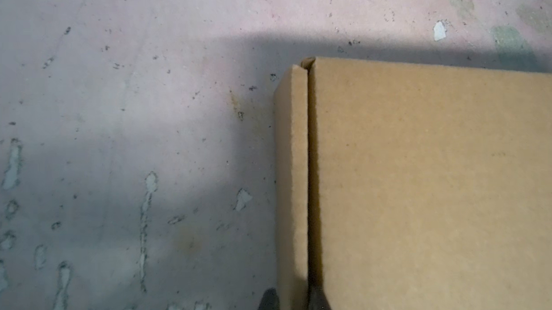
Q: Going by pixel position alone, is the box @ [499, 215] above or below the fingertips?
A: above
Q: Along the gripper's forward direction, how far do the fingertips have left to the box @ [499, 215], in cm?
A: 2.9cm
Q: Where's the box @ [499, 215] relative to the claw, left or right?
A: right
